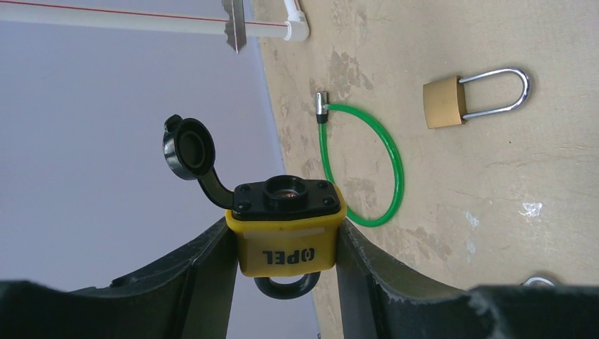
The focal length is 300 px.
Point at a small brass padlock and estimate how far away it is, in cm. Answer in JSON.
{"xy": [443, 95], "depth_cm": 35.6}
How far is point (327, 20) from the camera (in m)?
0.527
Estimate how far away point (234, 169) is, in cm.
72.9
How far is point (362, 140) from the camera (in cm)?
50.8
